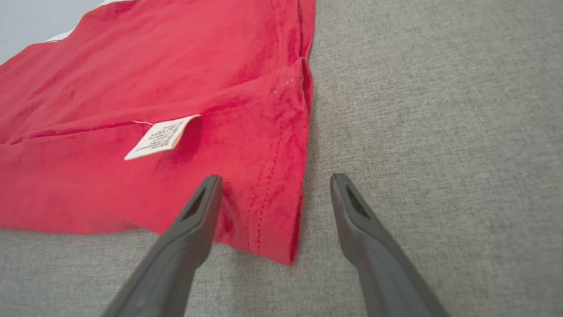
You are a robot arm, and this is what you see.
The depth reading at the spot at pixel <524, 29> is 13.2cm.
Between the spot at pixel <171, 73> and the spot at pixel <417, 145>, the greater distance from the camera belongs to the spot at pixel <171, 73>.
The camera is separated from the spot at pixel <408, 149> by 11.6cm.
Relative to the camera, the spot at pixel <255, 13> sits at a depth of 19.7cm.
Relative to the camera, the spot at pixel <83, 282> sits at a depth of 13.5cm.
